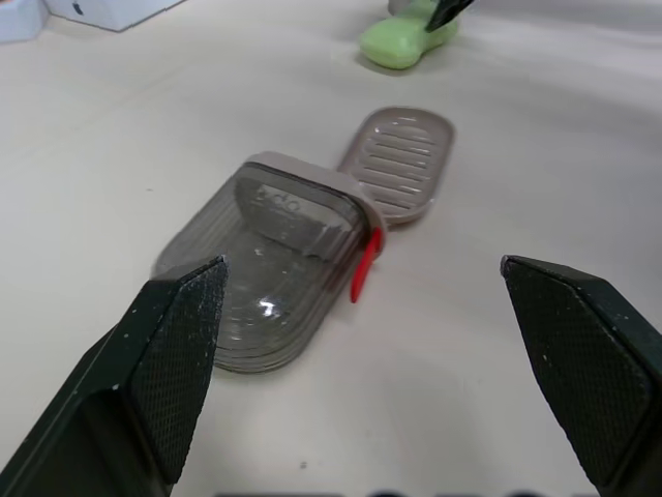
d_depth(point <441, 174>, the red clasp at <363, 275>)	0.055 meters
point <350, 216>/point <362, 444> farther from lens	point <350, 216>
viewer distance to point <270, 421>	0.140 meters
distance from camera to point <343, 436>	0.136 meters
